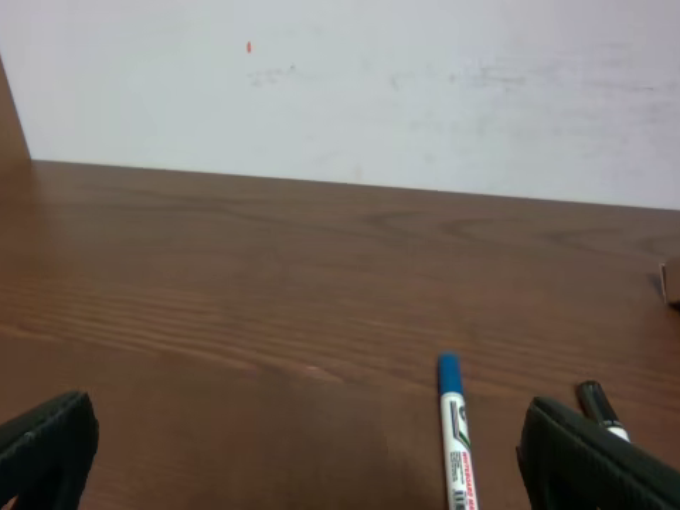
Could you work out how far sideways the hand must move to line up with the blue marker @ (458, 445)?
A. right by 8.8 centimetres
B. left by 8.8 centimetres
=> A.
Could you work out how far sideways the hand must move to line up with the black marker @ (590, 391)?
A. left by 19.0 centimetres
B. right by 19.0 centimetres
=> B.
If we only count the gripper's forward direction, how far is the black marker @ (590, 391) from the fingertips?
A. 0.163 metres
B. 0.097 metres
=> A.
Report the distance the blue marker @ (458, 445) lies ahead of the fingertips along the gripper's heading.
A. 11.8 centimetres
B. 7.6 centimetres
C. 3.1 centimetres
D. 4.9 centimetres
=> A.
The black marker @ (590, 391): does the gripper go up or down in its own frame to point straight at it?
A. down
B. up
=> A.
